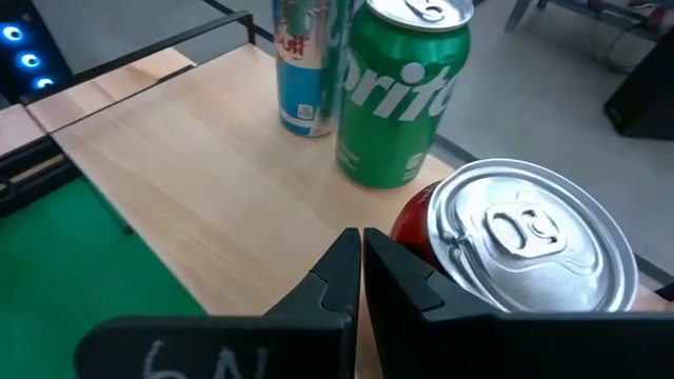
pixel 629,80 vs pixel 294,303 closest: Pixel 294,303
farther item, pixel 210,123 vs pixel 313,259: Pixel 210,123
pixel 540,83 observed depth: 2040 mm
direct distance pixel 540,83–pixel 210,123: 2283 mm
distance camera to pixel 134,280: 343 mm
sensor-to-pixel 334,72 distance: 233 mm
